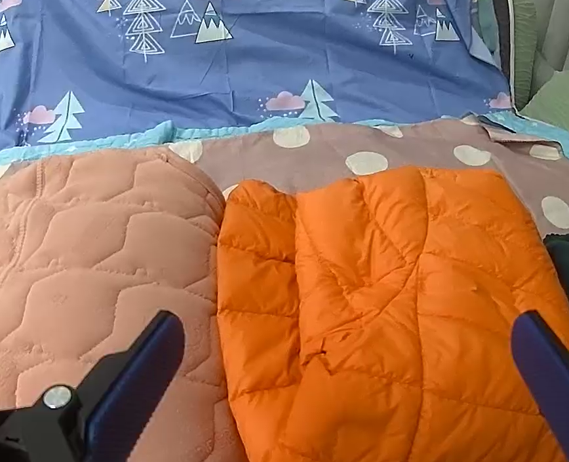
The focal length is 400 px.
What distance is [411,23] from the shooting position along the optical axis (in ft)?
2.860

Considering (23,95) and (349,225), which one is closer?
(349,225)

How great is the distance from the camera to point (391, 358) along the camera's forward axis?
7.98 inches

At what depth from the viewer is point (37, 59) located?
768 millimetres

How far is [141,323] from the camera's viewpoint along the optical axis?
0.686 ft

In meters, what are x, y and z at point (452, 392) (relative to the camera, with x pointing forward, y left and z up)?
(0.189, -0.086, -0.087)

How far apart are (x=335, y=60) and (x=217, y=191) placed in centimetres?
69.6

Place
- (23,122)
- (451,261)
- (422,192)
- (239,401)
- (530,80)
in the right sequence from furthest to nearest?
(530,80), (23,122), (422,192), (451,261), (239,401)

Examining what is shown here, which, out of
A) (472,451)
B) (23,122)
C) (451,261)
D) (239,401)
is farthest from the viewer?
(23,122)

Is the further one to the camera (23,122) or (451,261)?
(23,122)

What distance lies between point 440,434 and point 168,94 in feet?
2.720

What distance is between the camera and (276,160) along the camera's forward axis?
66.0 centimetres

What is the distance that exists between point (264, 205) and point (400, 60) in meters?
0.746

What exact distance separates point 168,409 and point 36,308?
0.304ft

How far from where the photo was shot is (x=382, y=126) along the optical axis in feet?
2.546

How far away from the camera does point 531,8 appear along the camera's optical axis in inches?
36.66

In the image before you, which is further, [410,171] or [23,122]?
[23,122]

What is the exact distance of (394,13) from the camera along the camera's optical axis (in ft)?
2.827

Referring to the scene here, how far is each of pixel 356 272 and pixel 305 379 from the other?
3.52 inches

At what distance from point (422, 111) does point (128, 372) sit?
941 millimetres

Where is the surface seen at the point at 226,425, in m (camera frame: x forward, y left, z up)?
(0.207, 0.036, -0.109)

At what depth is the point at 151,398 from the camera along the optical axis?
0.312ft

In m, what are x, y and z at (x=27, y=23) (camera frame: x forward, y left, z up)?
(0.737, 0.650, 0.472)
